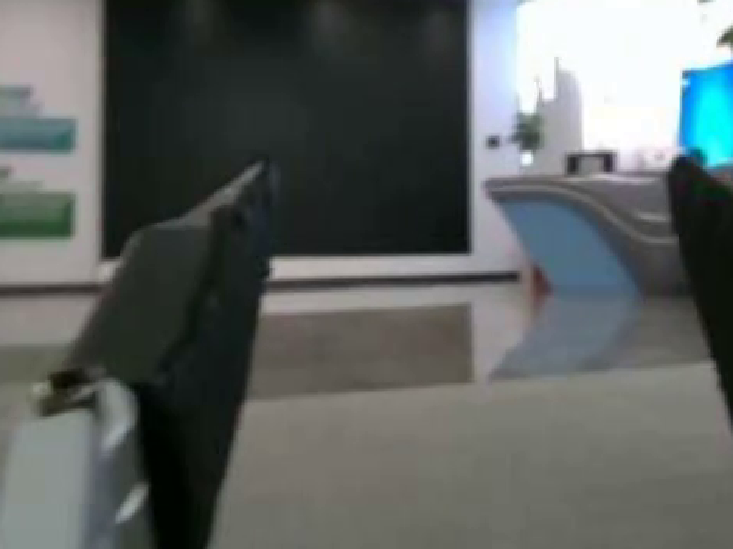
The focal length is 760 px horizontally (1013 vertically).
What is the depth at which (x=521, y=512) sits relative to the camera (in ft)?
5.993

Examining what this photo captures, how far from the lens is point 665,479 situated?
6.520 feet

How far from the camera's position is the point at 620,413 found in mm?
2710

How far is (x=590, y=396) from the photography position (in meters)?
2.931

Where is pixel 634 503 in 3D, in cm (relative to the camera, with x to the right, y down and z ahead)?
(65.9, 42.0, 182.9)

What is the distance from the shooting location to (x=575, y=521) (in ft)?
5.724

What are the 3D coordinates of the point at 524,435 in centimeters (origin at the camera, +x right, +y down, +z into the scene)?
(52.5, 39.7, 249.0)

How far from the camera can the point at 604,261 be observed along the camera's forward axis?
267.94 inches

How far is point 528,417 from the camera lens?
2.667 m

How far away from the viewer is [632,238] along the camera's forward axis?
260.33 inches

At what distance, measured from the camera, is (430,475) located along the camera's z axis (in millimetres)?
2110
